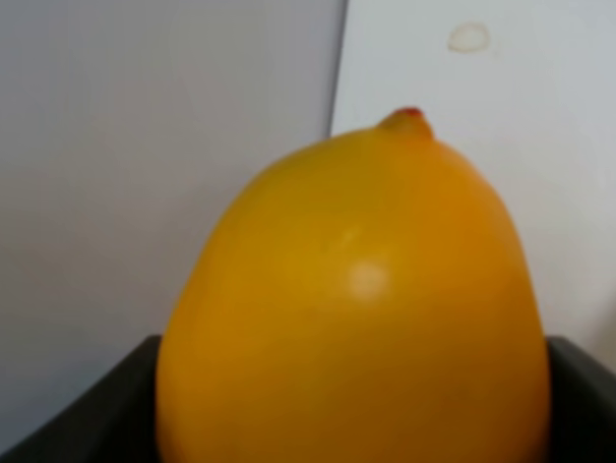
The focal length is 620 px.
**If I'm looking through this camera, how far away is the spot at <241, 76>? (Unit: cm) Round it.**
19

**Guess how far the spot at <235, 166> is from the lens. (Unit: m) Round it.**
0.20

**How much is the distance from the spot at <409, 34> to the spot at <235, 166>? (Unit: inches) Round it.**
3

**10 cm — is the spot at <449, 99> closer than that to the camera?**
No.

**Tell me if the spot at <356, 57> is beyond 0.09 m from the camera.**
Yes.

